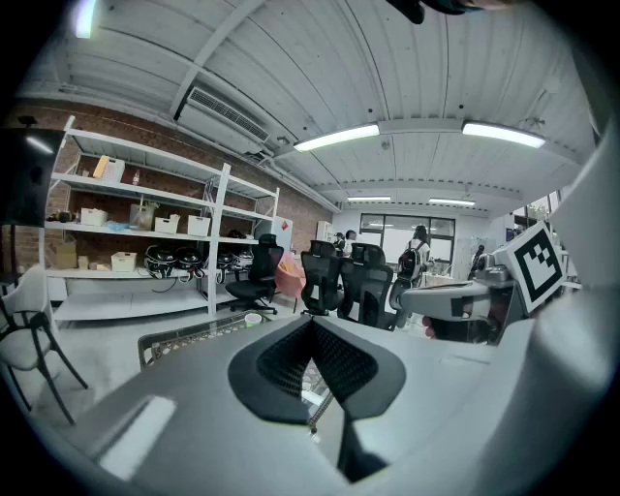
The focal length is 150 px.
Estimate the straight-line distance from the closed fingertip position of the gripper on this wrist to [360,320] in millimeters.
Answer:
1263

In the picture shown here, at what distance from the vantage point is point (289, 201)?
3.754 meters

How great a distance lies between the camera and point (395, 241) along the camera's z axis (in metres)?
4.682

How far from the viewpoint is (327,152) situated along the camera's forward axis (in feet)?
8.580

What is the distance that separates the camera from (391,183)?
10.718 ft

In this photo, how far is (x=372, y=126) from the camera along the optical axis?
130.9 centimetres

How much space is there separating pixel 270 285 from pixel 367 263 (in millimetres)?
1152

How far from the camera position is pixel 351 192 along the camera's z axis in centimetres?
446.2

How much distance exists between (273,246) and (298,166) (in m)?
2.314

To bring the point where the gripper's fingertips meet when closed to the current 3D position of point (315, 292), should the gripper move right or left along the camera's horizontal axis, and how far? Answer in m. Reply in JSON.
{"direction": "right", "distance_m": 0.076}

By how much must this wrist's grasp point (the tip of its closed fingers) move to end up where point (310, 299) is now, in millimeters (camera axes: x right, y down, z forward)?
(22, 595, 1561)

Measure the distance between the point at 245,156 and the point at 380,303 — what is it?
10.039 ft

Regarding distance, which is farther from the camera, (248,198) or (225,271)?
(248,198)

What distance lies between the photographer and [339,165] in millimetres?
3035

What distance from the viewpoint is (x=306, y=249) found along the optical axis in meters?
4.601

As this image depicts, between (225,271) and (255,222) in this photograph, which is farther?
(255,222)

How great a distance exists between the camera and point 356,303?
46.96 inches

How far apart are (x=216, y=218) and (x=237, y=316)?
1.404 meters

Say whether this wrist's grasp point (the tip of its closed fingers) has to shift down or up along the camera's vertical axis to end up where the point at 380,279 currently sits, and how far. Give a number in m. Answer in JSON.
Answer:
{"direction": "down", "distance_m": 0.213}

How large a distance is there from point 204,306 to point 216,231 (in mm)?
1124

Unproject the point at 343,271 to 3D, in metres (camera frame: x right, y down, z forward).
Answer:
(0.334, 0.251, 1.347)

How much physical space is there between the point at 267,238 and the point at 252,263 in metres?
0.446

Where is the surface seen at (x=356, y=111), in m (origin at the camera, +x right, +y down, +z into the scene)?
(0.656, -1.789, 1.504)

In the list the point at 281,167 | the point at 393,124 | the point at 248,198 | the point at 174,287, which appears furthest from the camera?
the point at 281,167

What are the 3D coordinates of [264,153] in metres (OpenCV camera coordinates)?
(-0.801, -1.712, 2.419)

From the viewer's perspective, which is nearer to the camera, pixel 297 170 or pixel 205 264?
pixel 205 264

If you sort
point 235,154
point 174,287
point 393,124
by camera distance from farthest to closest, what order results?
point 235,154
point 174,287
point 393,124
